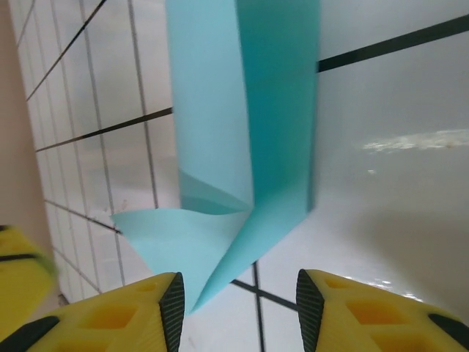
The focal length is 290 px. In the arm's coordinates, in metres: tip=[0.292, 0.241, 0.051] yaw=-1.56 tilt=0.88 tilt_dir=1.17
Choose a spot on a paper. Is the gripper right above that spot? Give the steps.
Paper: at (243, 55)
Going straight down, the gripper lands at: (312, 251)
Gap right in the image ≈ -0.032 m
Gap up in the image ≈ 0.082 m
Image right, in the arm's axes = (cos(yaw), sin(yaw)) = (cos(-1.56), sin(-1.56)) = (0.011, -1.000)
Image up, in the arm's axes = (-sin(yaw), cos(yaw)) = (1.000, 0.011)
Move = gap right × image right + gap up × image up = -0.032 × (0.011, -1.000) + 0.082 × (1.000, 0.011) = (0.082, 0.033) m
Goal = tip + move = (0.292, 0.241) + (0.082, 0.033) = (0.374, 0.274) m
Length of the move = √(0.082² + 0.033²) = 0.088 m
Lined up (within 0.02 m)? 0.088 ≥ 0.02, so no
